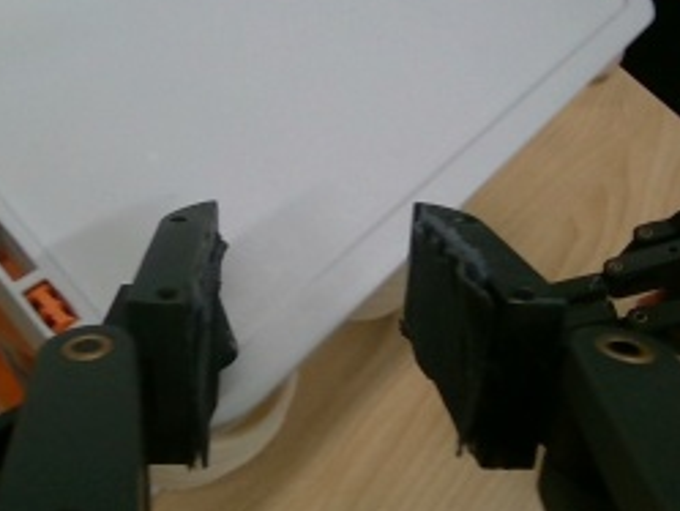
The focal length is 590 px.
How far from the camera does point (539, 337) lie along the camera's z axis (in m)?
0.073

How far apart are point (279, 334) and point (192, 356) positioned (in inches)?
1.45

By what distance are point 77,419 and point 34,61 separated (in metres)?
0.093

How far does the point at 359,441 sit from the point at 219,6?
213 millimetres

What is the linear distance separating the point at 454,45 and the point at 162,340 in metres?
0.139

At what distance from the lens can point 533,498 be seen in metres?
0.314

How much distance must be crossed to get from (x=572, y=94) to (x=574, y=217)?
0.265 meters

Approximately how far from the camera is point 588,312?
276 mm

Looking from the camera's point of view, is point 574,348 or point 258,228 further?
point 258,228

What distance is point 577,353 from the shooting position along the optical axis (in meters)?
0.068

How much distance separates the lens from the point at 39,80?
0.116 m

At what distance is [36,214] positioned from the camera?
103mm

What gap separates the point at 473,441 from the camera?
3.13 inches

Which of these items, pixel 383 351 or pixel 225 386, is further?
pixel 383 351

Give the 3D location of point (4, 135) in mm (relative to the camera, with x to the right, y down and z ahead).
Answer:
(-66, -23, 107)

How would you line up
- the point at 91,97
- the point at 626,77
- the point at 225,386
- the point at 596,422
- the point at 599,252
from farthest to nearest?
the point at 626,77, the point at 599,252, the point at 91,97, the point at 225,386, the point at 596,422

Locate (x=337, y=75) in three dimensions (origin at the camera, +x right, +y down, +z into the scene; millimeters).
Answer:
(-1, -46, 153)

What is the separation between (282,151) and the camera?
0.439ft

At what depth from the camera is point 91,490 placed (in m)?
0.050

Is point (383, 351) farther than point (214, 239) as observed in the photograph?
Yes

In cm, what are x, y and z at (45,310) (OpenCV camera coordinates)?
(-5.0, 0.9, 9.4)

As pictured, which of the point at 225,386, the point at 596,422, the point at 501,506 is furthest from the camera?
the point at 501,506
